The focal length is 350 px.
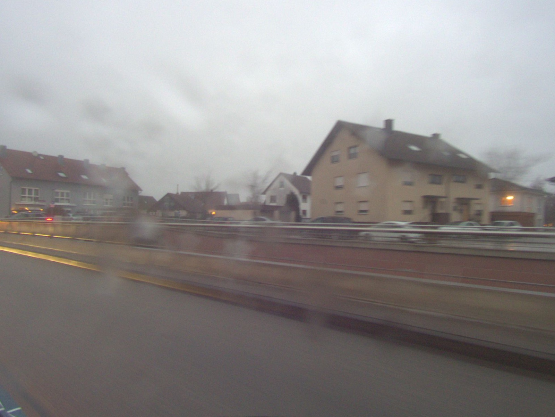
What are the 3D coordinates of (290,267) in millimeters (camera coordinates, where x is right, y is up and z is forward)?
(589, -2667, 16210)

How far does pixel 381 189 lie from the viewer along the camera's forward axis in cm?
3183

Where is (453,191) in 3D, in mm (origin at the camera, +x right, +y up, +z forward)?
(17729, 1663, 35889)

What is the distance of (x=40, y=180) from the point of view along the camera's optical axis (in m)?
48.1

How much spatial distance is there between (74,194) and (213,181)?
36.2 meters

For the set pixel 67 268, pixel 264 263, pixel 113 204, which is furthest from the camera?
pixel 113 204

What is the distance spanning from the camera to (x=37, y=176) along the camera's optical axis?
4855 cm

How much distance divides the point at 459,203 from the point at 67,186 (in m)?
53.4

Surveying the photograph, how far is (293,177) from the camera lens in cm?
6917

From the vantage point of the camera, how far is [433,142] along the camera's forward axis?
41683 millimetres

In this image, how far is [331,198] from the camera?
38.0m

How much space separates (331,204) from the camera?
37.9m

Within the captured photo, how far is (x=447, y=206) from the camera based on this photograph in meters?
35.3

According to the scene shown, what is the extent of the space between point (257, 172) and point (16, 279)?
17.1 metres

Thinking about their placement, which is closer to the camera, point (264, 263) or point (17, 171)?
point (264, 263)

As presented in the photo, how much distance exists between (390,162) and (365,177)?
298 centimetres

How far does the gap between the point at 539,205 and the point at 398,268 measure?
174ft

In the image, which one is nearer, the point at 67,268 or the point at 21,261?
the point at 67,268

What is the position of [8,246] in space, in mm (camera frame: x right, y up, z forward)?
(-11659, -1592, 14465)

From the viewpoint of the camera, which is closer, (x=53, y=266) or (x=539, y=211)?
(x=53, y=266)

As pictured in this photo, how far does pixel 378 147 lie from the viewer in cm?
3215

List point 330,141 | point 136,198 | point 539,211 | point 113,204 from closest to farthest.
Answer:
point 330,141, point 539,211, point 113,204, point 136,198

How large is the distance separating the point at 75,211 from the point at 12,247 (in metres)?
44.2
